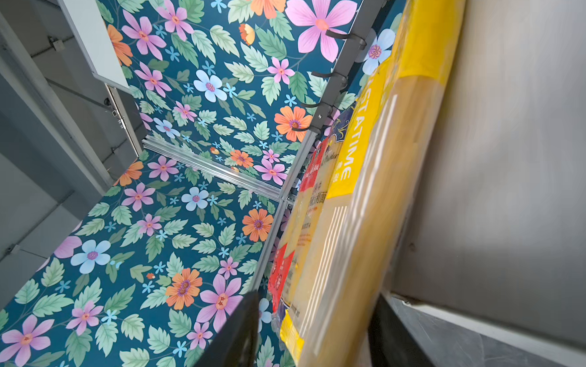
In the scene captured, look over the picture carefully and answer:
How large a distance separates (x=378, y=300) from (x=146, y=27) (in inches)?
26.71

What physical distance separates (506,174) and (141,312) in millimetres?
832

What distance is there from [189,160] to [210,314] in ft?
1.640

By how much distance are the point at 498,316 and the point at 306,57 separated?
1.614 ft

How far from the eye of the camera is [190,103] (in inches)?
26.19

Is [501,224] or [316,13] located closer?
[501,224]

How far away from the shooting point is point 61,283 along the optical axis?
65.5 centimetres

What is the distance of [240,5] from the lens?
1.388ft

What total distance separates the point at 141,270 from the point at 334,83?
73.2 centimetres

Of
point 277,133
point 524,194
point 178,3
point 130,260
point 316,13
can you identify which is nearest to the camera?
point 524,194

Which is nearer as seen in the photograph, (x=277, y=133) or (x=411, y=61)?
(x=411, y=61)

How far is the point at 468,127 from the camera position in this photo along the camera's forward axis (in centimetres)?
9.7

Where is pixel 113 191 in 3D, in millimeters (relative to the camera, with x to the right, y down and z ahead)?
(-587, 23, 788)

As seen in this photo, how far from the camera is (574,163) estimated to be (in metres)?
0.058

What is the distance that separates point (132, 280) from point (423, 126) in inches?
33.03

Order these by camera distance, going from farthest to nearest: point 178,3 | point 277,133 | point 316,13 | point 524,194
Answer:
point 277,133, point 178,3, point 316,13, point 524,194

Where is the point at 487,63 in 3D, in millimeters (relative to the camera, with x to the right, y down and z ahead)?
(92, -54, 96)

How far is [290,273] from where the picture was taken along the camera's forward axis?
0.881ft

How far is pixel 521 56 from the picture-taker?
8.3 cm

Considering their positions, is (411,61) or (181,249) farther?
(181,249)

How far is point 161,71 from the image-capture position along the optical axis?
606mm

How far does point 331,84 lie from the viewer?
0.459 meters

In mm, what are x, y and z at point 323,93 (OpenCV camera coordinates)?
(71, -187, 481)
